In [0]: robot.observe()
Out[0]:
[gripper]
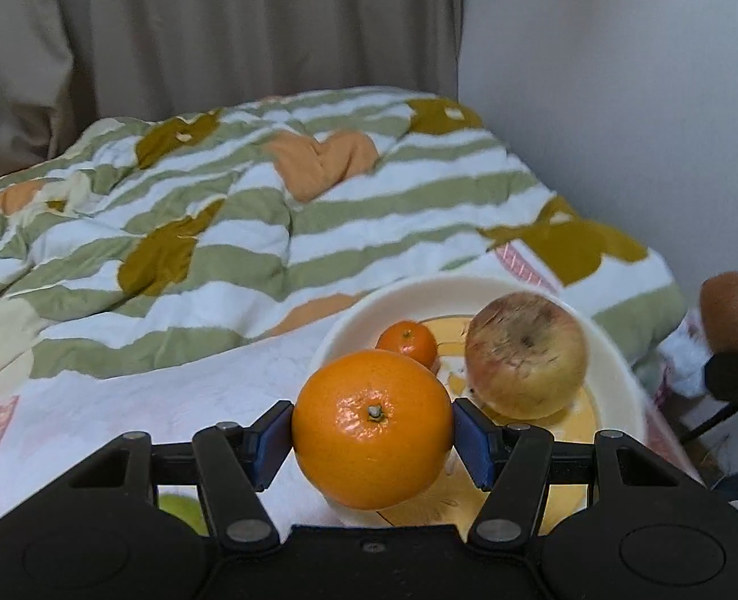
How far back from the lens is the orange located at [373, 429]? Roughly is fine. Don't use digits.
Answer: thirteen centimetres
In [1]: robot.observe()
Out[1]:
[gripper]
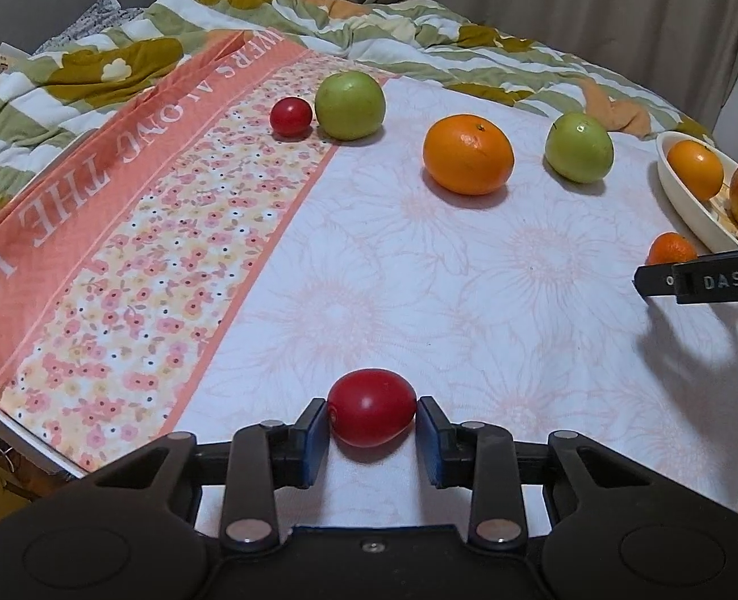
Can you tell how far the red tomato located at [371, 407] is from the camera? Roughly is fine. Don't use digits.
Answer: fourteen centimetres
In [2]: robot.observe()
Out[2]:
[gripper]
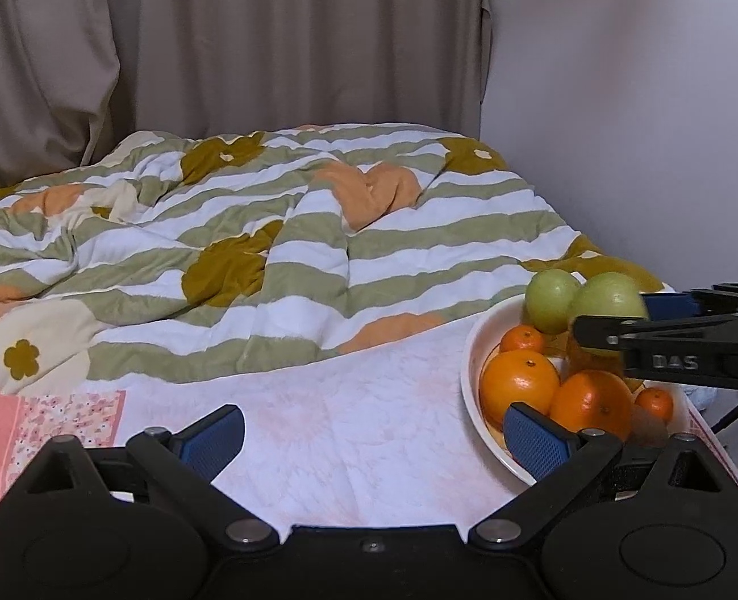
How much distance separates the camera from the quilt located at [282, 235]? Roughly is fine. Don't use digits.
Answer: seventy-two centimetres
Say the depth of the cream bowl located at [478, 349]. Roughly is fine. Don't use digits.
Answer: thirty-two centimetres
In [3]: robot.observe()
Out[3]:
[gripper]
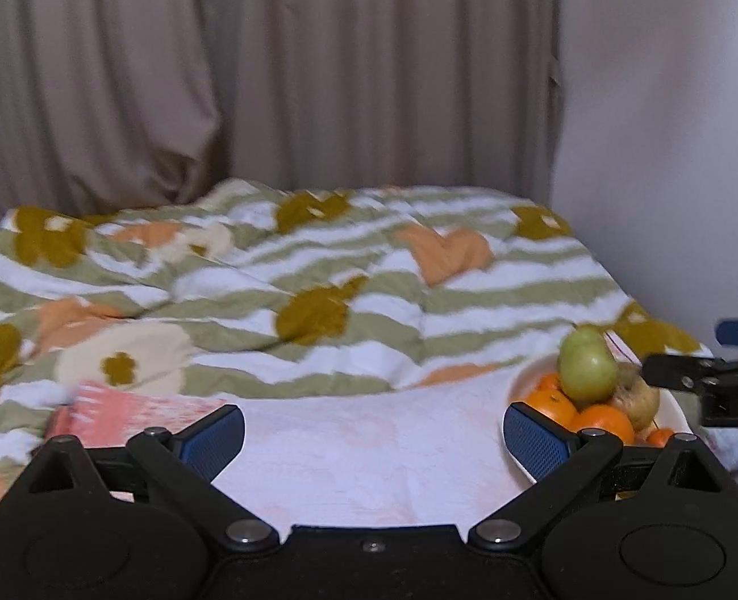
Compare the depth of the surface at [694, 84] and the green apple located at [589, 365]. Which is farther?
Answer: the surface at [694, 84]
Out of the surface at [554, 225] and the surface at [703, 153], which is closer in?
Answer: the surface at [703, 153]
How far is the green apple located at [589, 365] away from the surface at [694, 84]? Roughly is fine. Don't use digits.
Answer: eighty-three centimetres
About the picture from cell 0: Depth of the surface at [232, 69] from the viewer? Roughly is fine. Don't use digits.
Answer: one hundred nine centimetres
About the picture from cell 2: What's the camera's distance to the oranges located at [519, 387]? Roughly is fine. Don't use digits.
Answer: twenty-seven centimetres
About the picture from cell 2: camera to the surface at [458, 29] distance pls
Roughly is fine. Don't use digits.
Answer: one hundred fourteen centimetres
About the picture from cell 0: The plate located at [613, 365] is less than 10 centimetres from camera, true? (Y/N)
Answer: N
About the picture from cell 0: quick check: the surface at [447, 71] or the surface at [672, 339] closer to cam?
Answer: the surface at [672, 339]
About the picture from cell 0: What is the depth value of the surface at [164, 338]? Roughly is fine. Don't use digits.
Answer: forty-eight centimetres
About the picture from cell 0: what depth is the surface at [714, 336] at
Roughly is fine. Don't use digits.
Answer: twelve centimetres
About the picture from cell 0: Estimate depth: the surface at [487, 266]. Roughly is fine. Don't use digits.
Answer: thirty-five centimetres
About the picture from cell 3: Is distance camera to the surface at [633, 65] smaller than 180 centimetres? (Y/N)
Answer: Y
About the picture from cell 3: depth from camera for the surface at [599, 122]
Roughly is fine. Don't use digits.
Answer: one hundred three centimetres
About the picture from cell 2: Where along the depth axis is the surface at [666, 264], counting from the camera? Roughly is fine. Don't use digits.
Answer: seventy-six centimetres
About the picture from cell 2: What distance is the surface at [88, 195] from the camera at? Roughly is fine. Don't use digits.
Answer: eighty centimetres
